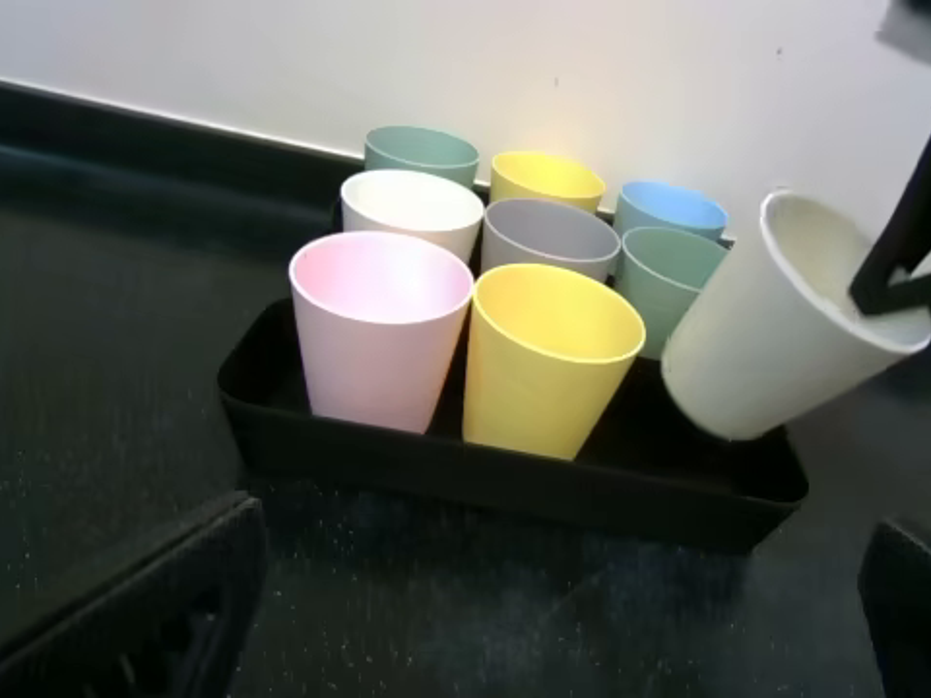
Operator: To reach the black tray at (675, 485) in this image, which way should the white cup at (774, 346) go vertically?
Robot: Down.
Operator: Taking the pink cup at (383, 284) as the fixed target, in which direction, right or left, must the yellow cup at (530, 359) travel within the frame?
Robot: Left.
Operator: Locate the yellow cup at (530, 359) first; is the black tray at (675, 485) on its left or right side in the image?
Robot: Right.
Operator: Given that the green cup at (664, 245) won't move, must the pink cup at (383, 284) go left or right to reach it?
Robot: Right.
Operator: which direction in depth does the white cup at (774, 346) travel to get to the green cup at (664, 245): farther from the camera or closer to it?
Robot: Farther.
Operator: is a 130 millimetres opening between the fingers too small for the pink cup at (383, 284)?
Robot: No.
